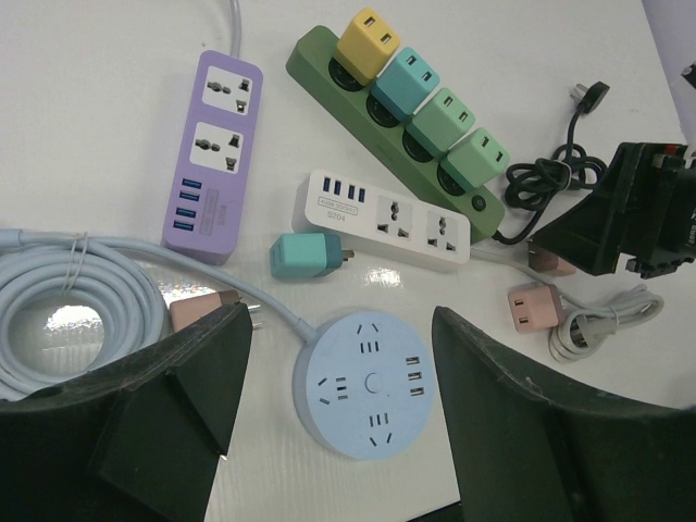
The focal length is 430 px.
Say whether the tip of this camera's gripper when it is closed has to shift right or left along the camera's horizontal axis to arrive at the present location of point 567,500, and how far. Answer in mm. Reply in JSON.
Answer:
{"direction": "right", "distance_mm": 34}

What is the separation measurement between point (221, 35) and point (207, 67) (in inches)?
2.63

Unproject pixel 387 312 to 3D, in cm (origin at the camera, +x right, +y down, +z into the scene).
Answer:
(3.0, 4.1, 36.7)

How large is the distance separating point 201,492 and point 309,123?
32.8 cm

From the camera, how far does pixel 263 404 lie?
306mm

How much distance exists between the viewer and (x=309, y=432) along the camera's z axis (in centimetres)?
31.2

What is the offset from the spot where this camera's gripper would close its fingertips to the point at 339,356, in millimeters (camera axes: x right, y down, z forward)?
(-5, 50, 160)

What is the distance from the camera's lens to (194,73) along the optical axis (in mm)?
341

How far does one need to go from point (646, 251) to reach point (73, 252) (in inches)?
15.04

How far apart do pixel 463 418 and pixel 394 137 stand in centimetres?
31.3

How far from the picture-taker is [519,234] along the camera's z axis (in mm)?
449

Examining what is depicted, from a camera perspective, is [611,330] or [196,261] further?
[611,330]

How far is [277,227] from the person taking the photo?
1.124 feet

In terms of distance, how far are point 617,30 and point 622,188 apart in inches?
20.68

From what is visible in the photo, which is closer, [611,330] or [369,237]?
[369,237]

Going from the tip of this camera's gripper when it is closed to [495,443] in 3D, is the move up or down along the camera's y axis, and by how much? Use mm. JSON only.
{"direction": "down", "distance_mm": 18}

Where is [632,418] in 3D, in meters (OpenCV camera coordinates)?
(0.027, 0.015, 0.040)

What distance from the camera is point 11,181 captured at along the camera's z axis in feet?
0.890

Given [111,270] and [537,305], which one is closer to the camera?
[111,270]

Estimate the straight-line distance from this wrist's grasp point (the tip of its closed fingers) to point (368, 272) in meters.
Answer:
0.220

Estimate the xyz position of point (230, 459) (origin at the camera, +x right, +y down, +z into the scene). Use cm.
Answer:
(-8.4, 13.3, 28.9)

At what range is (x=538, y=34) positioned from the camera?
563 millimetres

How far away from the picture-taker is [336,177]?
34.2cm

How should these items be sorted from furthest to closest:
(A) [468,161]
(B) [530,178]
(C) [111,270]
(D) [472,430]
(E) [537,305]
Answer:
1. (B) [530,178]
2. (E) [537,305]
3. (A) [468,161]
4. (C) [111,270]
5. (D) [472,430]

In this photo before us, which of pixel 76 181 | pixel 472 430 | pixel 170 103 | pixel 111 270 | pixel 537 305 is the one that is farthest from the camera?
pixel 537 305

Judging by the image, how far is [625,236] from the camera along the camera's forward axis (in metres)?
0.318

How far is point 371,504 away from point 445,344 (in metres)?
0.255
